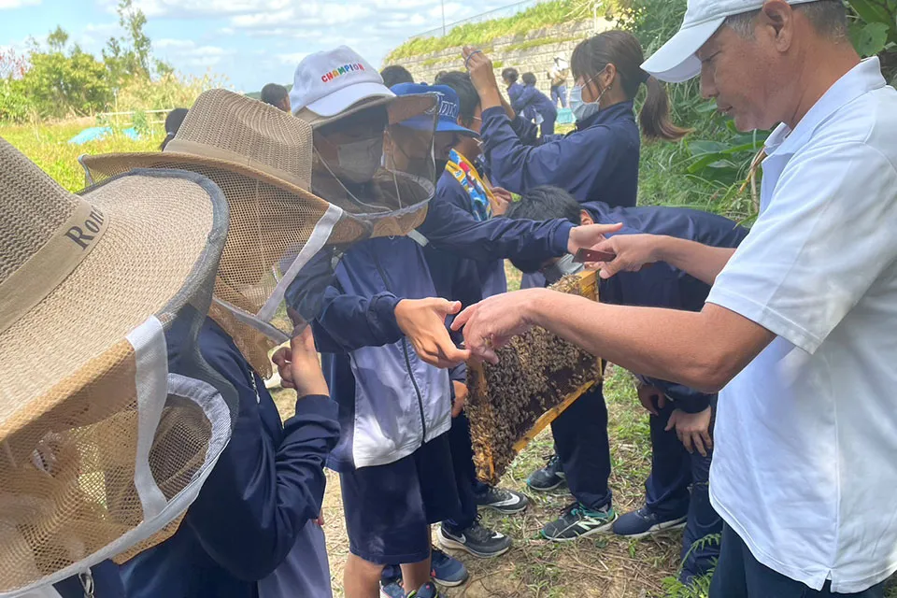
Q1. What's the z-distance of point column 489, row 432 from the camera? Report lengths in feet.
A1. 4.9 feet

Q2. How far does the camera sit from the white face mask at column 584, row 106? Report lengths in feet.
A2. 7.0 feet

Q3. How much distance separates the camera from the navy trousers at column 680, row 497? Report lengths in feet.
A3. 6.4 feet

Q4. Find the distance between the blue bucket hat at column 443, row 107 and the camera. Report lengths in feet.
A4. 6.5 feet

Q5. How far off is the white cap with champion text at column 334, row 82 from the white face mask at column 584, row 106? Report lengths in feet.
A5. 2.7 feet

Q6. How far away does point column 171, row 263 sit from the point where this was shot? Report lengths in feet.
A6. 3.0 feet

